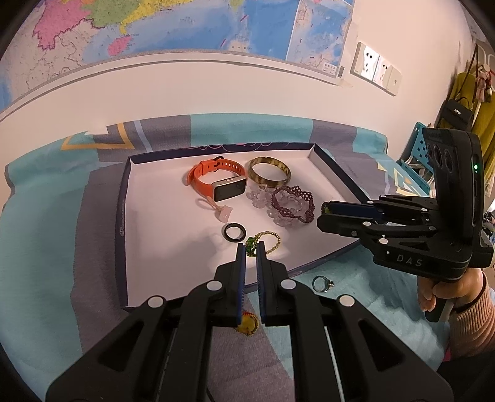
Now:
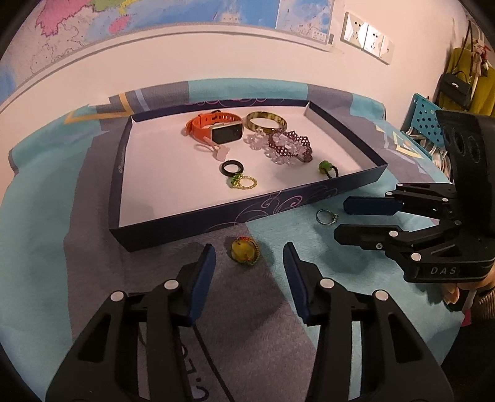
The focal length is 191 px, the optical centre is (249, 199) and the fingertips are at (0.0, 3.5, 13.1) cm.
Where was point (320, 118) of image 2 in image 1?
[324, 164]
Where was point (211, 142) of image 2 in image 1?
[214, 203]
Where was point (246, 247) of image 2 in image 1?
[248, 321]
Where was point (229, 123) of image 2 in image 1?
[232, 179]
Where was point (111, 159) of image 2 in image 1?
[111, 207]
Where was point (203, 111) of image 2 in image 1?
[205, 156]
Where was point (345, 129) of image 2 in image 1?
[348, 180]
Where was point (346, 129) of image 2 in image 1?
[350, 180]
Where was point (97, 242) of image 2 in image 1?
[106, 306]
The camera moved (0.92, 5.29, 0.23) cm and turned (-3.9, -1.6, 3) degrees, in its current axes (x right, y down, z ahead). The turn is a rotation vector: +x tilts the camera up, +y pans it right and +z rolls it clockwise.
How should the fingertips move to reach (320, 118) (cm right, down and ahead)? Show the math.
Match in image 1: (324, 164)
Lens distortion: too large to triangulate
Depth ≈ 29.1 cm
Right of the camera ≈ 12.2 cm
Down from the camera ≈ -14.0 cm
Offset = (right, down, depth) - fingertips = (12.2, -14.0, 29.1) - (0.0, 3.5, 13.1) = (12.2, -17.5, 16.0) cm
Between the fingers? no
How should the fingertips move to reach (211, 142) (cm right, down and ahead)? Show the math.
Match in image 1: (214, 203)
Lens distortion: small
Without the rotation = (214, 203) rotated by (3.9, 1.6, -3) degrees = (219, 192)
Parallax in y = 192 - 142 = 50 px
Pixels from centre = 192 - 199 = -7 px
Depth = (focal length · move down - pixels from centre · move ahead) / parallax = (191 · 5.29 - (-7) · 0.23) / 50 = (1010.39 - (-1.61)) / 50 = 1012 / 50 = 20.2 cm
Right of the camera ≈ -4.2 cm
Down from the camera ≈ -6.3 cm
Offset = (right, down, depth) - fingertips = (-4.2, -6.3, 20.2) - (0.0, 3.5, 13.1) = (-4.2, -9.8, 7.1) cm
Between the fingers? no
